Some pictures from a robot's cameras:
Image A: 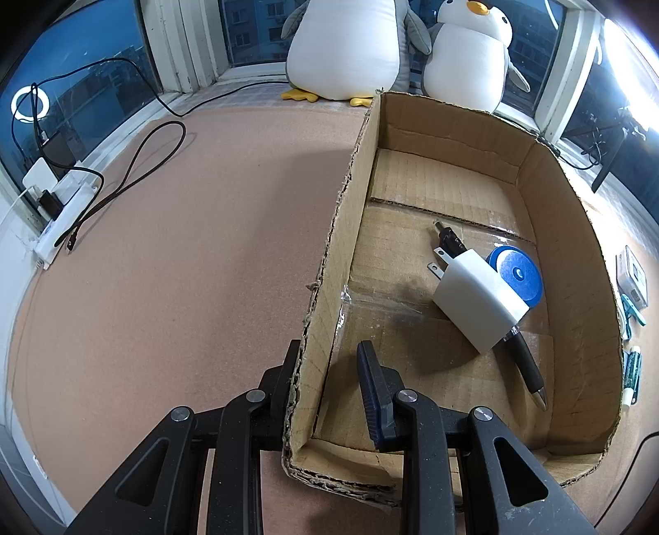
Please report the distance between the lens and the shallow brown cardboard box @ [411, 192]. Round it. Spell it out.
Eighteen centimetres
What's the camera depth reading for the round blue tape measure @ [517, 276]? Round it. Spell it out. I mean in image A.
Fourteen centimetres
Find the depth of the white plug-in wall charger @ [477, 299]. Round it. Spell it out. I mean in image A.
Eleven centimetres
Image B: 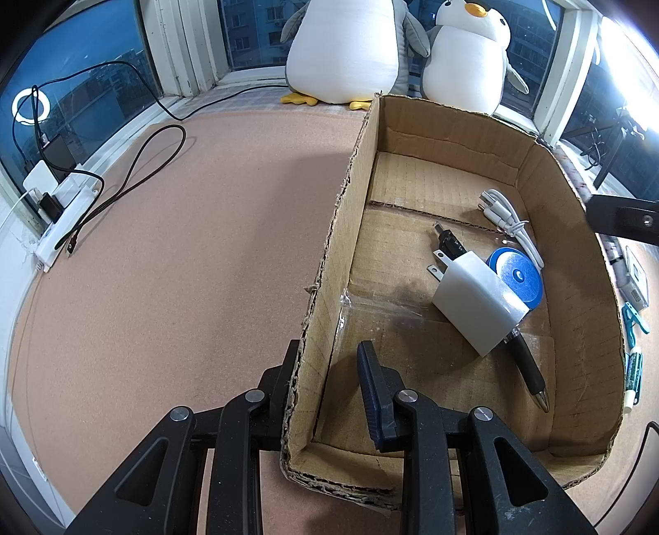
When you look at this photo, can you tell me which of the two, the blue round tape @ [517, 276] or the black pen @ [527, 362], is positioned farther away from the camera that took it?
The blue round tape
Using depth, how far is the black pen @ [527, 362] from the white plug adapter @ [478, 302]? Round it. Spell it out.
Six centimetres
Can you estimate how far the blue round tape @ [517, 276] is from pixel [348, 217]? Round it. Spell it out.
Twelve centimetres
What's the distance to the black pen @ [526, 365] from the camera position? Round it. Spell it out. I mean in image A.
Eleven centimetres
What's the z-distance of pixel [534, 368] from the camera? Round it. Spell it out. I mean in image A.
Ten centimetres
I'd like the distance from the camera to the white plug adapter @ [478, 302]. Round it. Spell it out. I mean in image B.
Eleven centimetres
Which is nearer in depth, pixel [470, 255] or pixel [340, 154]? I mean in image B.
Pixel [470, 255]
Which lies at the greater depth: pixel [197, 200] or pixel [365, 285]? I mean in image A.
Pixel [197, 200]
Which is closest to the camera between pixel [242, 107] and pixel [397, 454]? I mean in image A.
Pixel [397, 454]
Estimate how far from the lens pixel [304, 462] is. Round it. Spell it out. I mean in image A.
Six centimetres
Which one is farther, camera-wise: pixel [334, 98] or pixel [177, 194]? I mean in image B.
Pixel [334, 98]
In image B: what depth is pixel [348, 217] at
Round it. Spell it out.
Twelve centimetres
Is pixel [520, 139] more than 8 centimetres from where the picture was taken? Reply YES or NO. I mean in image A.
YES
